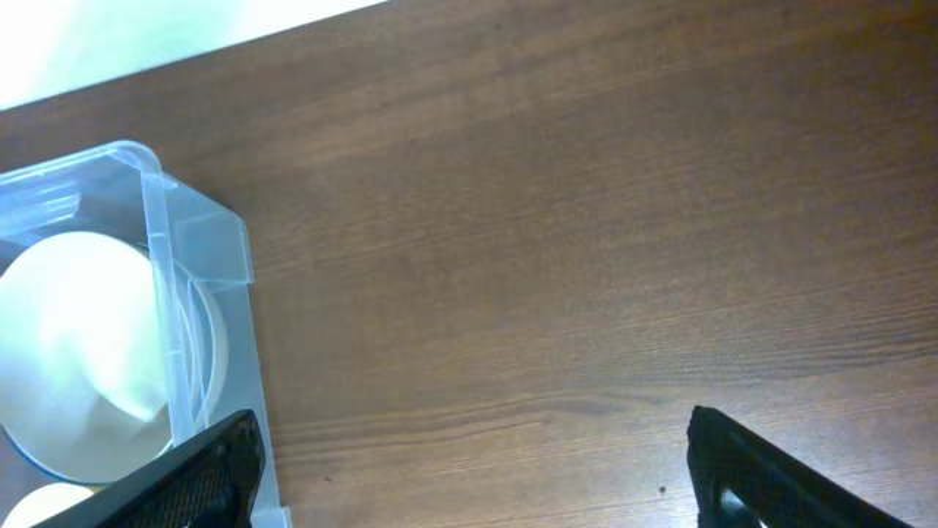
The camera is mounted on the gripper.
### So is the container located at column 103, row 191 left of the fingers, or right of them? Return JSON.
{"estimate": "left"}

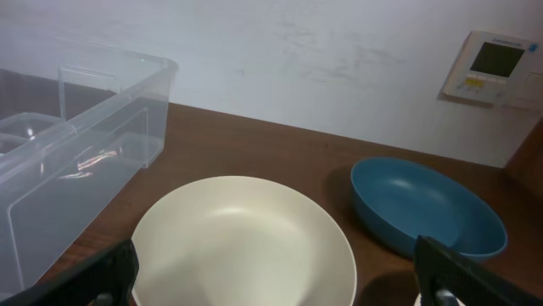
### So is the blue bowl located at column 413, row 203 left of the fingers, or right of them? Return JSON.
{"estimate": "right"}

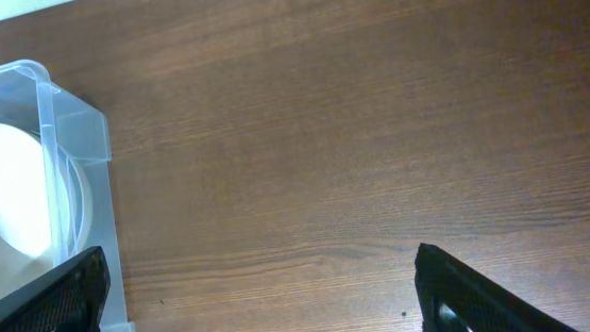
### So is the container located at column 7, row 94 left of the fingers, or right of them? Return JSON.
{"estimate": "left"}

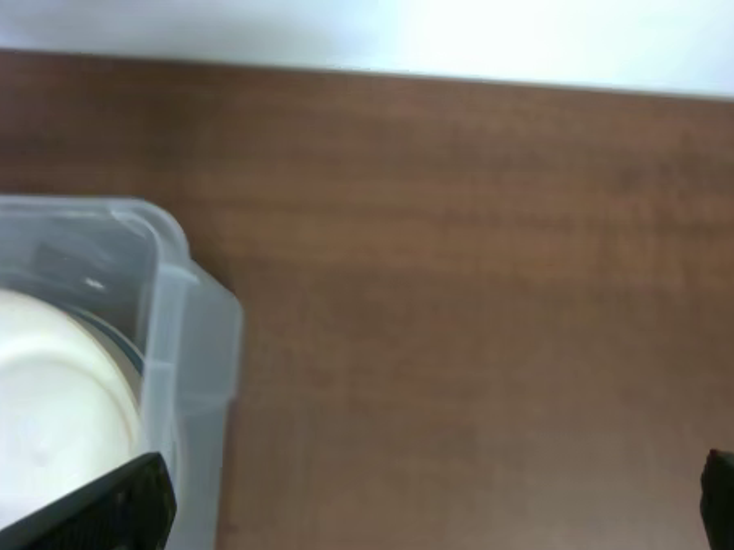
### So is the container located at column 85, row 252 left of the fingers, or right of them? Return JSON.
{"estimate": "left"}

